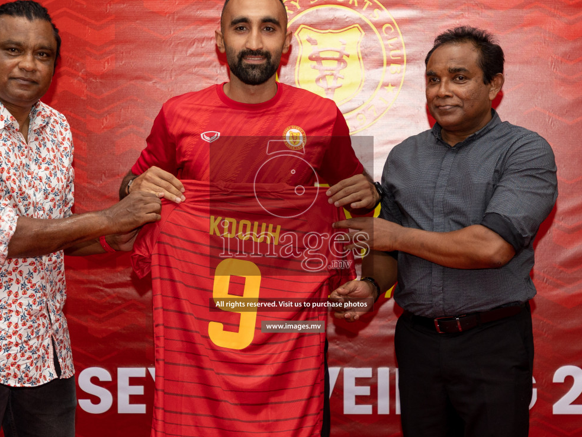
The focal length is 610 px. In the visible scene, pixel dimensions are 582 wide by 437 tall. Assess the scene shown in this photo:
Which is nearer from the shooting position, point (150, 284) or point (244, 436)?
point (244, 436)

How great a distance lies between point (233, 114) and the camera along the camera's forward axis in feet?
6.53

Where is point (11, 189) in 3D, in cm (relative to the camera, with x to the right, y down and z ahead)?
(-79, -8, 173)

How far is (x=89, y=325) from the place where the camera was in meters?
2.75

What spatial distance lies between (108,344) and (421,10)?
204 cm

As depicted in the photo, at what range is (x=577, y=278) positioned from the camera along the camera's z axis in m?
2.72

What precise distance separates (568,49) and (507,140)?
1.01m

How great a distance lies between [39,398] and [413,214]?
4.28ft

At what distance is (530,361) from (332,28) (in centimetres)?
164

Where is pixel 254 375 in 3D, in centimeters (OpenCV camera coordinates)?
(-11, 48, 184)

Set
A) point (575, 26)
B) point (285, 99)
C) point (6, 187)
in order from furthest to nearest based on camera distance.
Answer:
point (575, 26), point (285, 99), point (6, 187)

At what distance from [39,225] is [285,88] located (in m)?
0.90

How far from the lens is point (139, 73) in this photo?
2.76 meters

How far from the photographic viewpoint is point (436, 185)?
2031mm

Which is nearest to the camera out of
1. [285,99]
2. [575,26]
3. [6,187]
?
[6,187]

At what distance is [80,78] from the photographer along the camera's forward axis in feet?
9.02

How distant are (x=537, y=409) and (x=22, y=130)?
2.38 metres

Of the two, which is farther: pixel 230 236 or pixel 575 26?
pixel 575 26

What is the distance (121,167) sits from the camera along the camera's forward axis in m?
2.76

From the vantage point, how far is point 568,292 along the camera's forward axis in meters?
2.73

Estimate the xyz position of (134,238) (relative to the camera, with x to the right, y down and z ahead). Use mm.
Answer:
(-527, 68, 2058)

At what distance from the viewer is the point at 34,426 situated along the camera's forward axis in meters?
1.81

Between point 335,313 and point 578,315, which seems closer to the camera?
point 335,313
